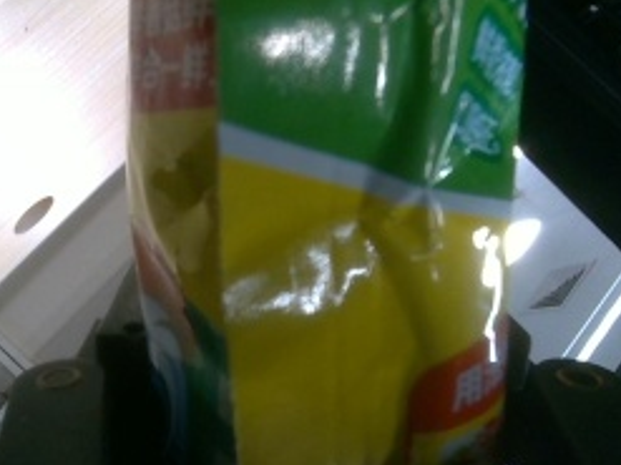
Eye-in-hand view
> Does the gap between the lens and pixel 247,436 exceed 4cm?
Yes.
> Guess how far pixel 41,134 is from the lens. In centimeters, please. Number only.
44.4
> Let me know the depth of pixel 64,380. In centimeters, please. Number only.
6.9
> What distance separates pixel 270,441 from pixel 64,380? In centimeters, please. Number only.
2.9
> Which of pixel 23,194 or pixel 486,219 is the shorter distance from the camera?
pixel 486,219
